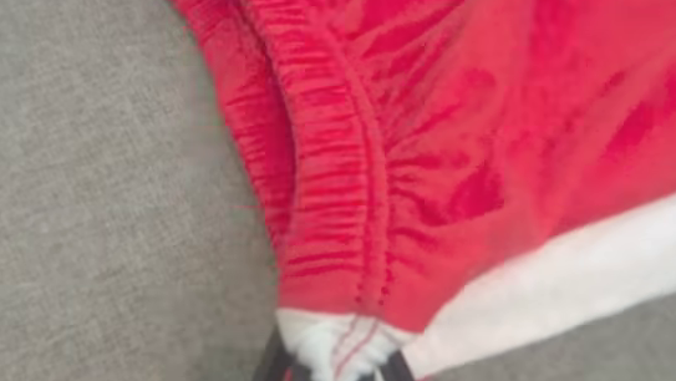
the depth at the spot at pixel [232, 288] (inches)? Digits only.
6.3
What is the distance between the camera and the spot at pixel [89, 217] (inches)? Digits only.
6.5
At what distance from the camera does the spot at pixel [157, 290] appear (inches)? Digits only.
6.2
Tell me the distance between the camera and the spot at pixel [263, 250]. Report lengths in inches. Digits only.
6.5
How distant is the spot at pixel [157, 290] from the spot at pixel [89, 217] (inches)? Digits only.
1.1
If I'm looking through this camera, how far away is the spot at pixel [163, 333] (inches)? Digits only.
6.0
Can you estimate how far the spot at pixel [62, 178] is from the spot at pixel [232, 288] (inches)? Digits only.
2.2
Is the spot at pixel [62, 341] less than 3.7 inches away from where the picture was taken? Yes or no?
No.
